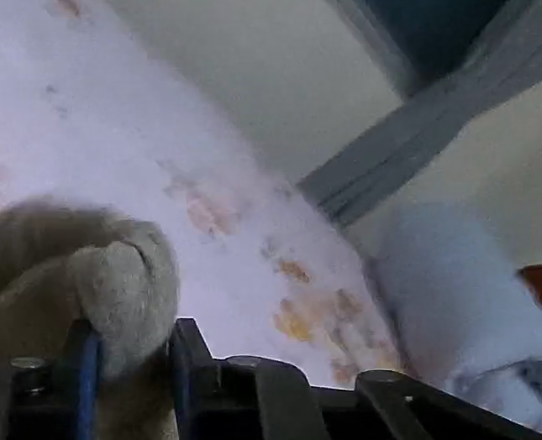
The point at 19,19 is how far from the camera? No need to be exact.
Roughly 73 cm.
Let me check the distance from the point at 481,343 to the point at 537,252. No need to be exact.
Roughly 88 cm in a straight line.
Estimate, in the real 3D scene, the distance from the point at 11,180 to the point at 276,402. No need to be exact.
Straight line: 45 cm.
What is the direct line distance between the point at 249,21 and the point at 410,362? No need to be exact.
I get 103 cm.
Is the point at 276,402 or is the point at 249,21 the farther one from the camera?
The point at 249,21, by depth.
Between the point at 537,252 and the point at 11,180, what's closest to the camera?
Should be the point at 11,180.
